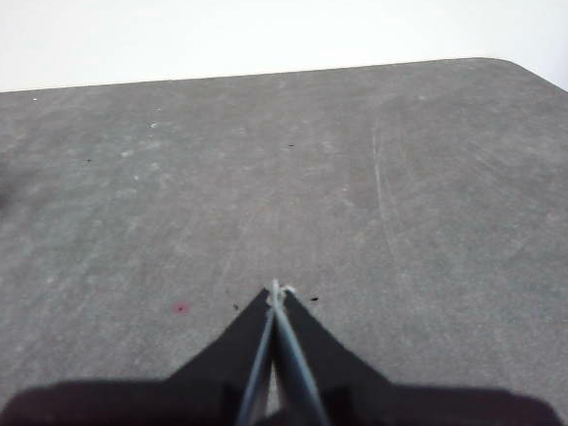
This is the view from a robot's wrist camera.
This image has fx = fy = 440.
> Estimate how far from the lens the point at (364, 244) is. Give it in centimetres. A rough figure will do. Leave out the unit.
34
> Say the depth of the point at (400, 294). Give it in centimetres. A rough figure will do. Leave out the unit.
29
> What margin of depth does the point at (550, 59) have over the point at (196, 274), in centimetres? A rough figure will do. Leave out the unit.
43
